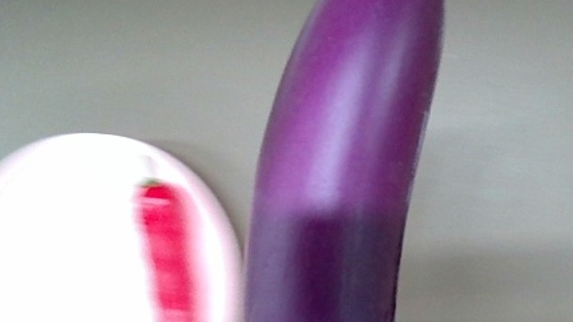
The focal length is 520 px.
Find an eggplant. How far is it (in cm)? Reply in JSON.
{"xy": [354, 96], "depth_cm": 10.0}
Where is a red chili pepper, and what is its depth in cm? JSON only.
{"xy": [161, 208], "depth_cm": 32.2}
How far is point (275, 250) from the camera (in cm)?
10.6
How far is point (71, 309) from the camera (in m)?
0.353
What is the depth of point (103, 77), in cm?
35.6
